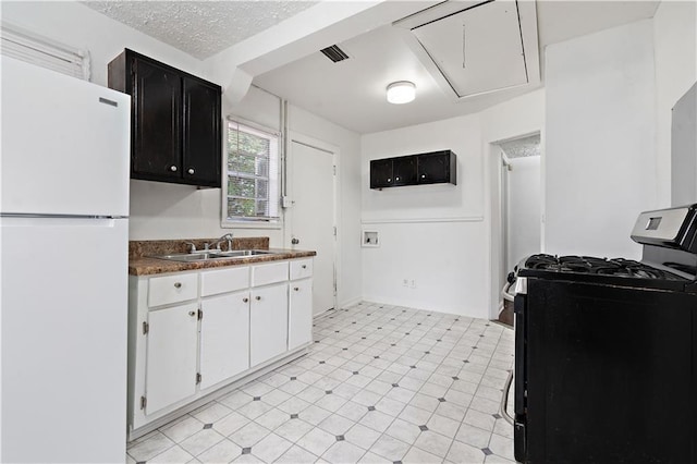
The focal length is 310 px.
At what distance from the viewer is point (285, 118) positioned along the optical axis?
3527mm

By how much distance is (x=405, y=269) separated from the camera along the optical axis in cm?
452

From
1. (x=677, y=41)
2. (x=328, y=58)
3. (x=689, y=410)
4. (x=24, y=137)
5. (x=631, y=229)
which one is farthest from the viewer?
(x=328, y=58)

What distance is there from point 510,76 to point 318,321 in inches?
130

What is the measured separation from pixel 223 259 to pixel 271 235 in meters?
1.21

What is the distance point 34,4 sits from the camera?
5.85ft

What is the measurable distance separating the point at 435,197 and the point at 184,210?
3109mm

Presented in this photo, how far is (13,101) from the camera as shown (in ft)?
3.78

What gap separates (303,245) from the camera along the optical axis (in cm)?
379

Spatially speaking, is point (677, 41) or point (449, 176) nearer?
point (677, 41)

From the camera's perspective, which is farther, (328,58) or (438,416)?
(328,58)

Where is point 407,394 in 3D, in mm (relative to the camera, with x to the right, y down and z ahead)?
(420, 1151, 2170)

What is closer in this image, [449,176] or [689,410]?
[689,410]

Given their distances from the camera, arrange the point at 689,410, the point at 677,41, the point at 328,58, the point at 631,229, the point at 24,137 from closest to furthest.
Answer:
the point at 689,410 < the point at 24,137 < the point at 677,41 < the point at 631,229 < the point at 328,58

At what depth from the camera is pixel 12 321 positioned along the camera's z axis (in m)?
1.15

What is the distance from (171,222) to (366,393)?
1.99 m

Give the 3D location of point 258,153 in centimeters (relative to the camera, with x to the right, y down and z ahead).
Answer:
(-95, -83, 325)

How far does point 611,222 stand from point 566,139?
27.2 inches

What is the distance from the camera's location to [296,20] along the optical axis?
207cm

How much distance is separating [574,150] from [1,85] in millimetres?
3216

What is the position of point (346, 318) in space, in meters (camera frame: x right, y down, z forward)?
(-0.02, 1.11, 3.94)

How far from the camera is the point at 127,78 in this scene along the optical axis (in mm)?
1912

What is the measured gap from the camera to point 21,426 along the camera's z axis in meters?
1.17
